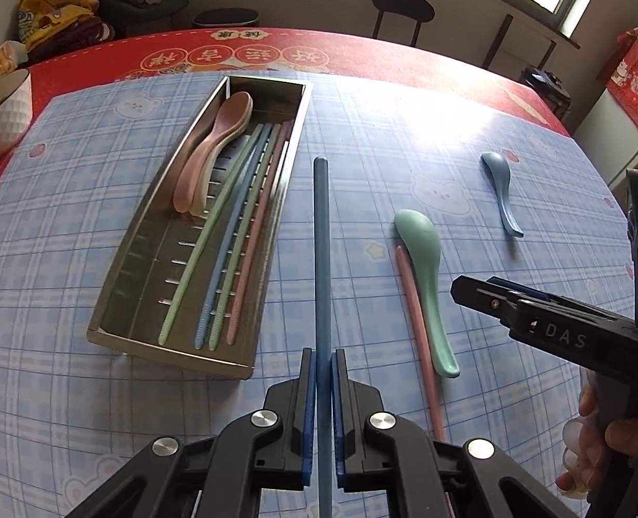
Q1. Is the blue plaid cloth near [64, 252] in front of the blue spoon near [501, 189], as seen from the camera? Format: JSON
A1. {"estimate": true}

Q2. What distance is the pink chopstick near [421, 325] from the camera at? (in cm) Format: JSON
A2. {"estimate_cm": 21.5}

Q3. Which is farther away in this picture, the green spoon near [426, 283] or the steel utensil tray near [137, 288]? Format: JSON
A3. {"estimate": "green spoon"}

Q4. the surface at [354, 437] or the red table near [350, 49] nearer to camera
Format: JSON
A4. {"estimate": "surface at [354, 437]"}

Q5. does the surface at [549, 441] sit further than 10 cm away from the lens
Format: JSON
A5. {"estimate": true}

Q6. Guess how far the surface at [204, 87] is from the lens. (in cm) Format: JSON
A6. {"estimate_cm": 33.8}

